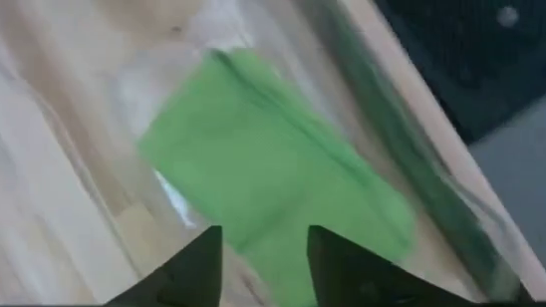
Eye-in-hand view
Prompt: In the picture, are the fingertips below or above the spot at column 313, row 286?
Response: Above.

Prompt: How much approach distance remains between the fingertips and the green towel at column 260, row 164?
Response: 0.143 m.

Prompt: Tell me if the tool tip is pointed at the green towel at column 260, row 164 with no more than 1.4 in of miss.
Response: Yes.

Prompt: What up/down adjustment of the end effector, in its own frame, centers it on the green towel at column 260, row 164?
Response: Down: 0.021 m.

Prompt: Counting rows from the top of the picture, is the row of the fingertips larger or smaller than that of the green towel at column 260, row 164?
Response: Larger.

